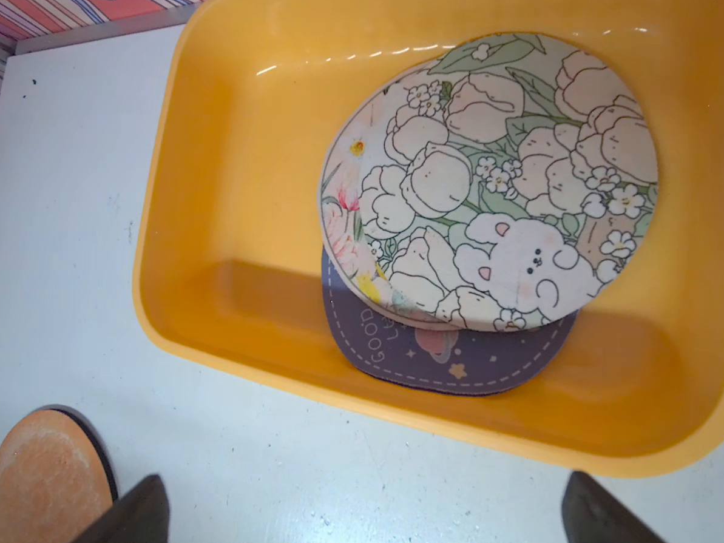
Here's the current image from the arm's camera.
Input: I'm trying to aim at the floral bunny coaster near column 493, row 179 — tell me the sideways and up/down shift.
Output: Just 7 centimetres right and 2 centimetres up.
Input: In the wrist camera image, what side-to-side and up-down translation aligns the tool tip with the yellow storage box near column 247, row 90?
Output: 12 centimetres left and 6 centimetres up should do it.
Input: Tell the distance of the fingers tips to the dark purple coaster near column 436, row 361.
Output: The fingertips are 16 centimetres from the dark purple coaster near column 436, row 361.
